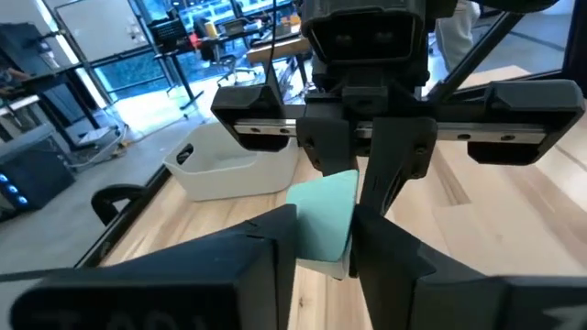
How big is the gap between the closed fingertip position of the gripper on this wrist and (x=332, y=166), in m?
0.065

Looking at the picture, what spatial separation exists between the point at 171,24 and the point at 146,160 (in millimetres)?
1976

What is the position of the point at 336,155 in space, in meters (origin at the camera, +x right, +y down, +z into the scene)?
(0.022, -0.007, 0.166)

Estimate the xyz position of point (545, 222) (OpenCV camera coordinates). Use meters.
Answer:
(0.245, 0.053, 0.289)

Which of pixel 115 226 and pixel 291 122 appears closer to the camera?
pixel 291 122

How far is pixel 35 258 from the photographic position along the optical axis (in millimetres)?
1963

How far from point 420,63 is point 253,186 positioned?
12.96 inches

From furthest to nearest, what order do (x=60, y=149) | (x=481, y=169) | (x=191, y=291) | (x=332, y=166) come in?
(x=60, y=149) → (x=481, y=169) → (x=332, y=166) → (x=191, y=291)

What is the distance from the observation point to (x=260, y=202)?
442 mm

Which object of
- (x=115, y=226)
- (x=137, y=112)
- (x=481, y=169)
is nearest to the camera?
(x=481, y=169)

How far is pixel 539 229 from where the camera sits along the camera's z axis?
0.284 m

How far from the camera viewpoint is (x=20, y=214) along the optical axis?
2623mm

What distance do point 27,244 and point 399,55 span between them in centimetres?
291.2

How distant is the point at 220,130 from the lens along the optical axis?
547 mm

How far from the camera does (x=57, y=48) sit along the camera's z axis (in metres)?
3.570

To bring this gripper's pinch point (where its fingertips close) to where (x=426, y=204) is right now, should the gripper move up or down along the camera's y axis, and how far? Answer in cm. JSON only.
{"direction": "down", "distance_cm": 2.4}

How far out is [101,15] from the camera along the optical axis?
3.864 metres

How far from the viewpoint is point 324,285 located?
0.964 feet

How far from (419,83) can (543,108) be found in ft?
0.181

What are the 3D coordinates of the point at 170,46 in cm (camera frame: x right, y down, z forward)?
(-167.0, -161.0, 390.1)

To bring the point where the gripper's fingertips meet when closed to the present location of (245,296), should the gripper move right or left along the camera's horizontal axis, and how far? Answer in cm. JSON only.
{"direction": "left", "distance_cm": 1.7}

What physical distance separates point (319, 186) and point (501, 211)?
0.980 ft

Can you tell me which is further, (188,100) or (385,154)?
(188,100)

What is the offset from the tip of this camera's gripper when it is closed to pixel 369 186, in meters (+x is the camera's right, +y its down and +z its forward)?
(0.027, -0.010, 0.043)

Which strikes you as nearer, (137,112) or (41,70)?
(41,70)

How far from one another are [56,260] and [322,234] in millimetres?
2438

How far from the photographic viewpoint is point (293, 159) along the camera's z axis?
473 millimetres
